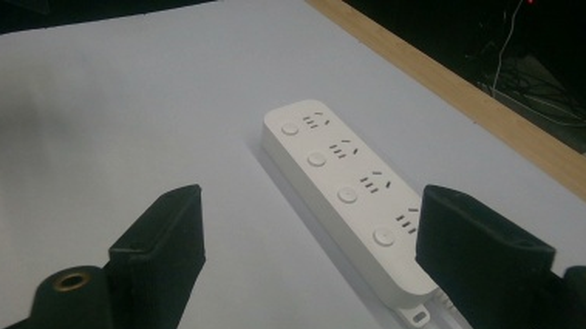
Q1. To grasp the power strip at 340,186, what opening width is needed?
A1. 7.4 cm

